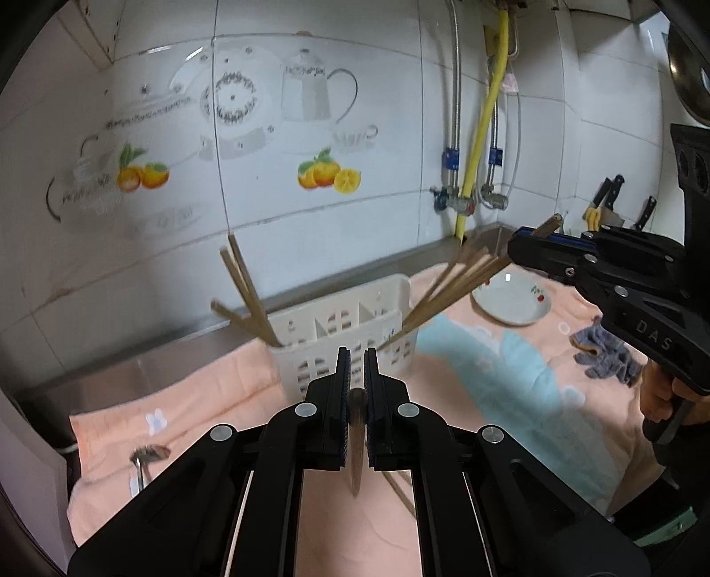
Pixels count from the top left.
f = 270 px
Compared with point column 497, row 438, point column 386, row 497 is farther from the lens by 170 mm.
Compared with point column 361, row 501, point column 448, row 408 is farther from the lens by 106 mm.
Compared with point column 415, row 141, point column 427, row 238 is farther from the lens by 118 mm.
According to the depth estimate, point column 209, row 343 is 314 mm from the camera.
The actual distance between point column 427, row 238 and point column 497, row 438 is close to 491 mm.
